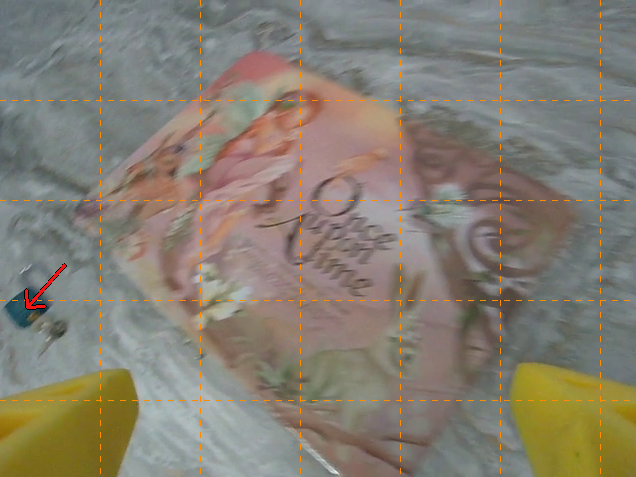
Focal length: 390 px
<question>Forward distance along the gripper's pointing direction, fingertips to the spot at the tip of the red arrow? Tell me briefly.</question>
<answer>About 19 cm along the axis.</answer>
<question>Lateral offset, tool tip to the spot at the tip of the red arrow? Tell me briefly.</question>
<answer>From here, 24 cm to the left.</answer>
